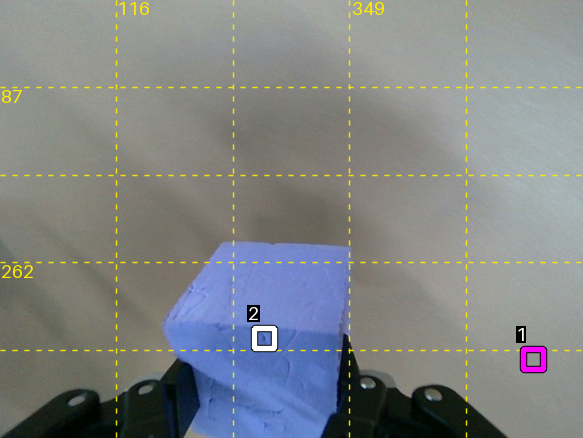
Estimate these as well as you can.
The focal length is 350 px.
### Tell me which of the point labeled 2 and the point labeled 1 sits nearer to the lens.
The point labeled 2.

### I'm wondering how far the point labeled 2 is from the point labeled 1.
Around 0.179 m.

